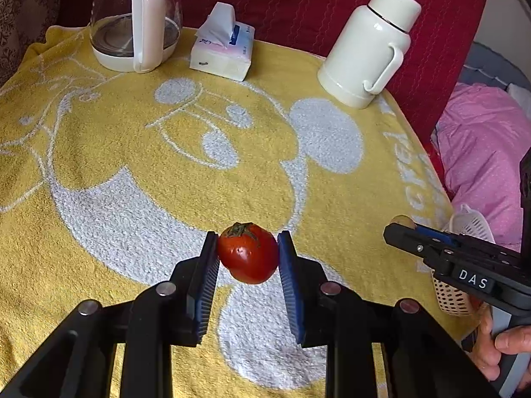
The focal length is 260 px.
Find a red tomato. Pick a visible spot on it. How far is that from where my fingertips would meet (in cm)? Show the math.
Where the fingertips would meet: pixel (247, 240), depth ≈ 13.1 cm
Red tomato: pixel (246, 249), depth ≈ 11.1 cm
Forward = object depth - fingertip depth = 11.1 - 13.1 = -2.0 cm
Right of the fingertips ≈ 0.0 cm
Down from the fingertips ≈ -0.1 cm
Distance = √(forward² + right² + down²) = √((-2.0)² + 0.0² + (-0.1)²) = 2.0 cm
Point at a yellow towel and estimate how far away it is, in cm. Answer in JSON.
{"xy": [97, 178], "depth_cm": 25.3}
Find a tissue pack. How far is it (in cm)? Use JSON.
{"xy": [223, 47], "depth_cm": 36.9}
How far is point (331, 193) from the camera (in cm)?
33.4
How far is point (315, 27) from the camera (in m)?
0.823
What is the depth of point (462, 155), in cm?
99.8
